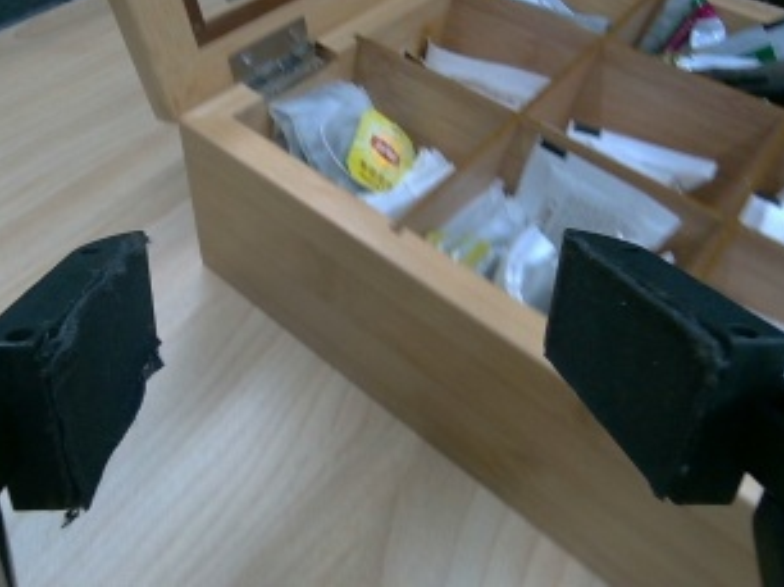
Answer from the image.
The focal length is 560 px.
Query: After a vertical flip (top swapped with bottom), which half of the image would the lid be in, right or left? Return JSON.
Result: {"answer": "left"}
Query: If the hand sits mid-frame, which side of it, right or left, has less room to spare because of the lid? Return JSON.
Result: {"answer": "left"}
